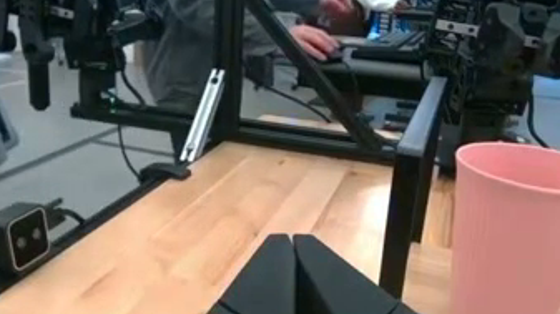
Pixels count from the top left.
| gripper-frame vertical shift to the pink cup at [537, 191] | 5.1 cm down |
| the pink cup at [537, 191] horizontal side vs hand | Right |
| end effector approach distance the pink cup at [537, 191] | 15.0 cm |
